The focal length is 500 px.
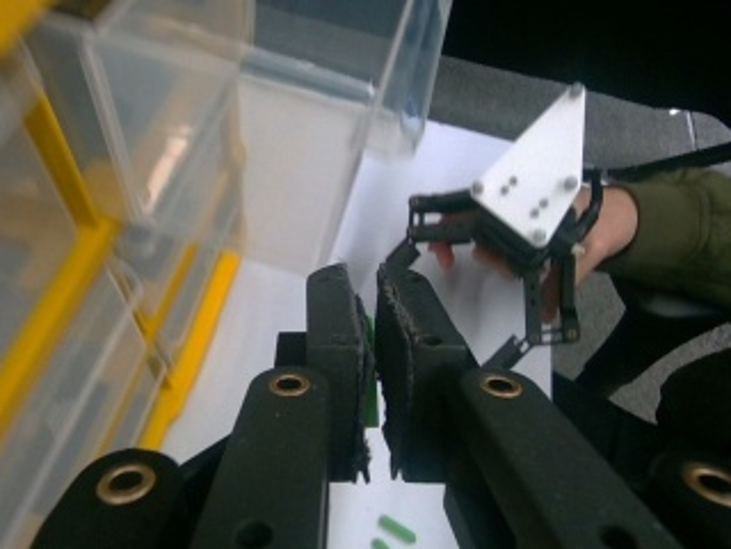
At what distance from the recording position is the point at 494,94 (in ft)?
4.90

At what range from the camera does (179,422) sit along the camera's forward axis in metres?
0.35

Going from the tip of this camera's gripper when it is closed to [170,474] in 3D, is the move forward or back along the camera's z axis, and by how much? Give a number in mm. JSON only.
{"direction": "back", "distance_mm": 59}

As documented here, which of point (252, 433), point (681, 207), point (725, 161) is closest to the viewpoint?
point (252, 433)

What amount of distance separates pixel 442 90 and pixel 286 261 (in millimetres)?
1409

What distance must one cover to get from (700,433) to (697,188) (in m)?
0.27

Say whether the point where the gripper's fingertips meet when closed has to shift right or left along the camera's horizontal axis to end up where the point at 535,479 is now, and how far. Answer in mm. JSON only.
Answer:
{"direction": "right", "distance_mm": 19}

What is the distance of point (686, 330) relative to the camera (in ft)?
1.71

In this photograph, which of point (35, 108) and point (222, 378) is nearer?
point (35, 108)

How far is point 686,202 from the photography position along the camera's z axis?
392mm

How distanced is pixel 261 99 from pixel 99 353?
11.9 centimetres

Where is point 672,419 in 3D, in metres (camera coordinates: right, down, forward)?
(0.328, 0.156, 0.562)

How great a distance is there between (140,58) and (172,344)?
191 mm

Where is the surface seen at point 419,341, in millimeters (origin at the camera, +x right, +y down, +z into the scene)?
(8, 11, 80)

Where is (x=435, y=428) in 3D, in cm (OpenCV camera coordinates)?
(1.1, 2.5, 8.1)

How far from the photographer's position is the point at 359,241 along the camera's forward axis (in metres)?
0.45

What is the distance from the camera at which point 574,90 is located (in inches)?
11.26

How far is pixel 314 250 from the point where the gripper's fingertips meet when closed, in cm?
5.5

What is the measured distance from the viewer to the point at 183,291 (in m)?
0.28

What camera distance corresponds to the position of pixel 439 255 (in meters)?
0.38

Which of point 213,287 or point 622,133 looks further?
point 622,133

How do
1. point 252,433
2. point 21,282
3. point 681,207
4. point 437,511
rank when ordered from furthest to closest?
point 681,207 → point 437,511 → point 21,282 → point 252,433

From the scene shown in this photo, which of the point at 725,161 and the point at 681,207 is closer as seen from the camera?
the point at 681,207

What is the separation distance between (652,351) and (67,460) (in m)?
0.58

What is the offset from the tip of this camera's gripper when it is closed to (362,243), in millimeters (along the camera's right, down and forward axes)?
(-3, -35, 338)

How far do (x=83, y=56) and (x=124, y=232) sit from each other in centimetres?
8.2

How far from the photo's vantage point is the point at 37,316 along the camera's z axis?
0.476 feet
